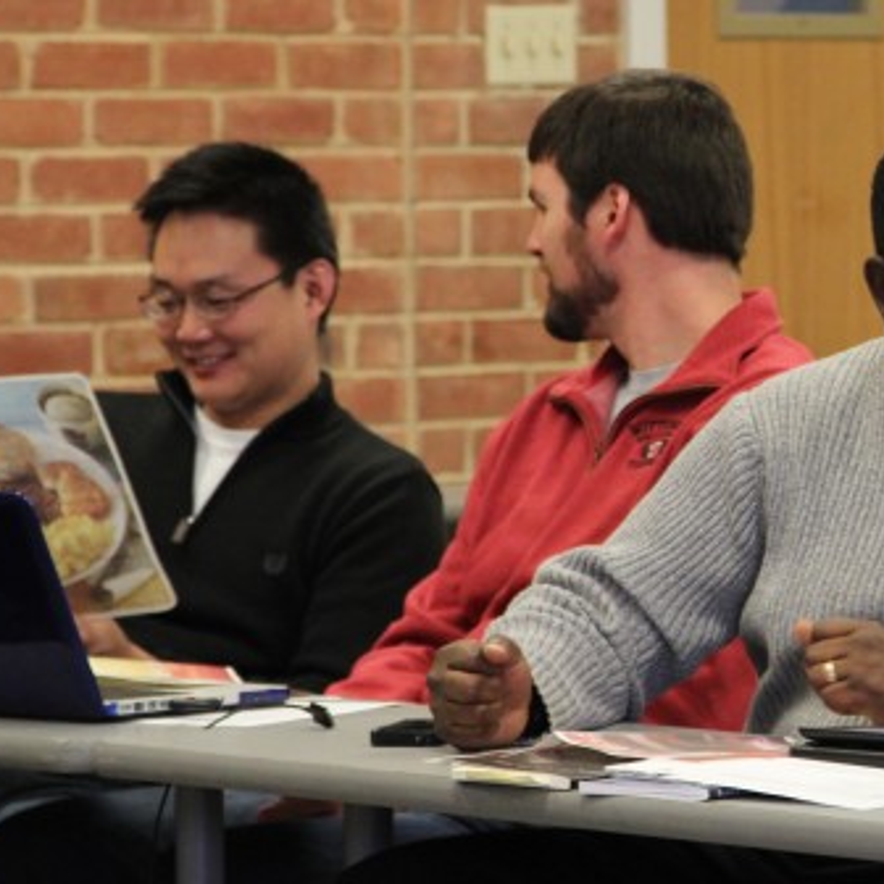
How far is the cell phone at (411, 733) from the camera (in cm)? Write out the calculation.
Edge pixels: (369, 740), (443, 740)
Real size across the view ≈ 6.7 cm
Size in pixels = 443 - 369 = 74 px
Focal length ≈ 5690 px
Depth = focal length · real size / size in pixels = 5690 · 6.7 / 74 = 515.2 cm
